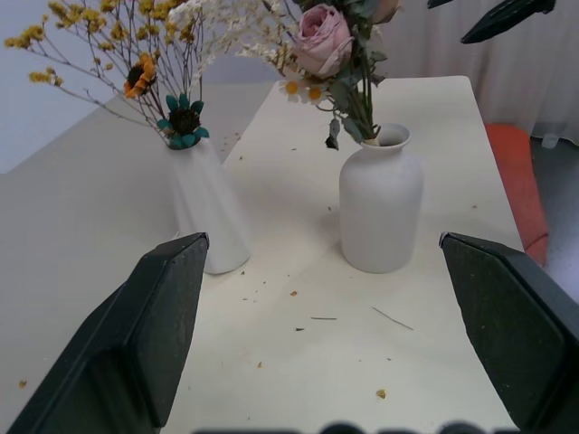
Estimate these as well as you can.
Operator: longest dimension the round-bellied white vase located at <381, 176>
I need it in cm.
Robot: Somewhere around 14.0cm.
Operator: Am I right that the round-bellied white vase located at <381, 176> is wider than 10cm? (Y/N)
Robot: N
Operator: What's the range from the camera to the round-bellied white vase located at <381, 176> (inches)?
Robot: About 11.9in from the camera.
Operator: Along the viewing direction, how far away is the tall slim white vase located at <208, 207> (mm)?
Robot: Its depth is about 350mm.
